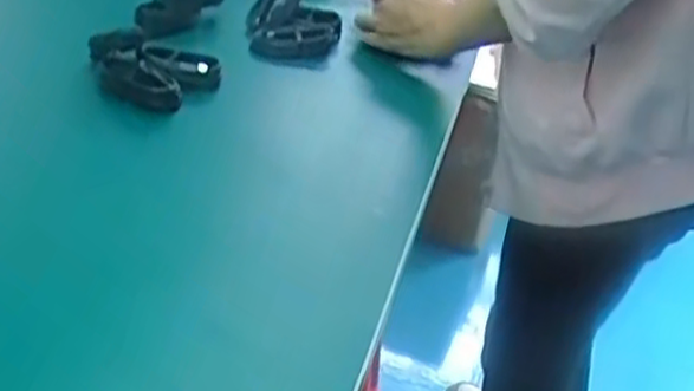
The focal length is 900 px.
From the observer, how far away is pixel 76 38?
0.772 metres

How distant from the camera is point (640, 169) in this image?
68.9 centimetres

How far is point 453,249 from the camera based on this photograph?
1.695m

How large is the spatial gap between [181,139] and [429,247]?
3.537 ft

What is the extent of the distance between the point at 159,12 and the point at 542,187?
0.360 meters

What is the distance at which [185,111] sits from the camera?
0.695m

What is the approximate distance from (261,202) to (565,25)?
23.9 centimetres

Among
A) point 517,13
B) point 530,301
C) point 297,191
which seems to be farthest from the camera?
point 530,301

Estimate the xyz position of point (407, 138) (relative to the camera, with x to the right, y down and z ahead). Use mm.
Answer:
(48, -45, 711)

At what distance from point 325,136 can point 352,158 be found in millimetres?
31

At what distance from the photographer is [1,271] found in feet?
1.732

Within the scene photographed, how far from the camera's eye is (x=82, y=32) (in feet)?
2.551

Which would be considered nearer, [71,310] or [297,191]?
[71,310]

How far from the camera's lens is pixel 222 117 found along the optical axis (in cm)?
70.2

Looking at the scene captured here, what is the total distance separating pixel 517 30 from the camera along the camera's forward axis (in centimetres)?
59.9

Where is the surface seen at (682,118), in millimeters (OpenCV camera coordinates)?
(291, -67, 775)

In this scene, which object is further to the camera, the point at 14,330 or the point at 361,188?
the point at 361,188

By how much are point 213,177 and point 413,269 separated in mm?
1146

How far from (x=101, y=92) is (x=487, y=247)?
1.094m

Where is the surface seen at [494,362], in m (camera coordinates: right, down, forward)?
(0.162, 0.183, 0.982)

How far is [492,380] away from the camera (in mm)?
1008

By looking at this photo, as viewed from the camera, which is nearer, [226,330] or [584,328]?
[226,330]

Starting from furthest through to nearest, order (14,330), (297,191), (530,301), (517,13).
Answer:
(530,301) > (297,191) > (517,13) > (14,330)
